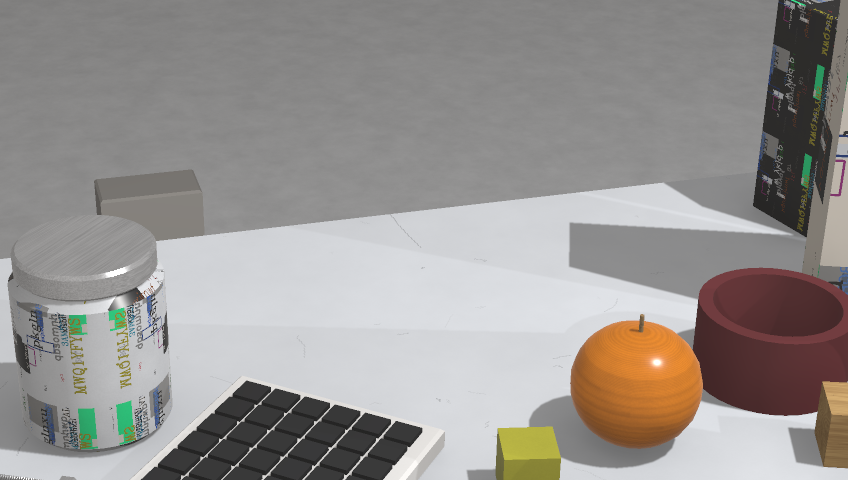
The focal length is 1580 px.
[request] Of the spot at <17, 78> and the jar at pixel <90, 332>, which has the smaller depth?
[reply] The jar at pixel <90, 332>.
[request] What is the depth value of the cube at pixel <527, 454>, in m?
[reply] Roughly 0.822 metres from the viewpoint.
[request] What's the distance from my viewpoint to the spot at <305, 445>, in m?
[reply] Around 0.848 metres.
